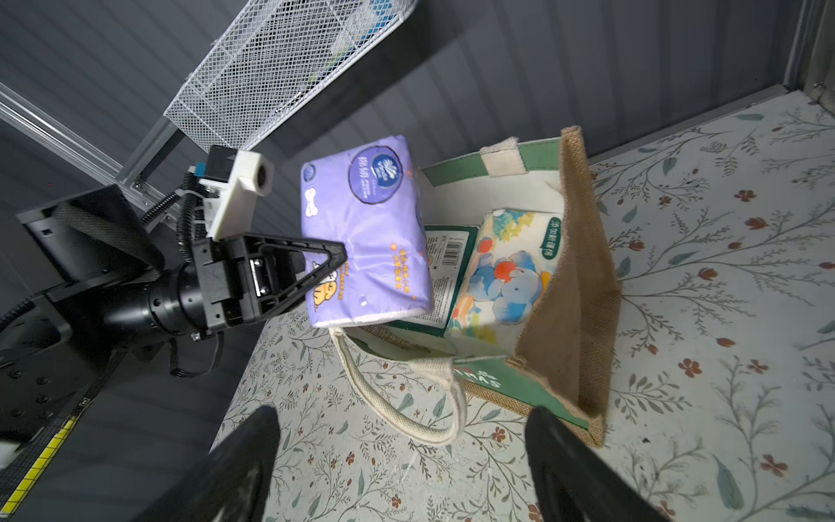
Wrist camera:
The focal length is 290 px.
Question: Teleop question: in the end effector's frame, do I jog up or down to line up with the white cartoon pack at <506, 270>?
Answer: down

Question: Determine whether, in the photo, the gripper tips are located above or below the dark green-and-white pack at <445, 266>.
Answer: below

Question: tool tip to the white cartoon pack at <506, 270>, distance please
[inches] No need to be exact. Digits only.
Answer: 8

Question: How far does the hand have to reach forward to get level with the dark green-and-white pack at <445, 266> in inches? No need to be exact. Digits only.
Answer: 10

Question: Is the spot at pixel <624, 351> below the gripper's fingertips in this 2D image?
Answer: no

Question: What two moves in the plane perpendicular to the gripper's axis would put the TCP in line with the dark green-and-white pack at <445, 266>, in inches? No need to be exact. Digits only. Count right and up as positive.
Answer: [+2, -3]

